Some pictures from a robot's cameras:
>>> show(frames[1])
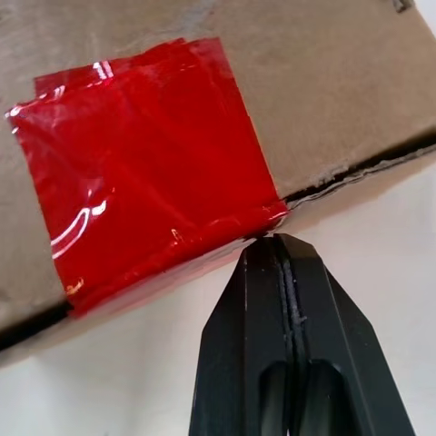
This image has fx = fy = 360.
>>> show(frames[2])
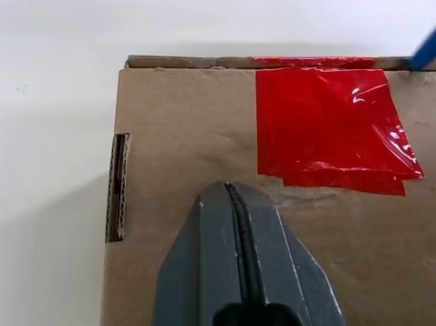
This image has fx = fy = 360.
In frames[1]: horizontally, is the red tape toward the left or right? left
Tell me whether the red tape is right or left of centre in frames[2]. right
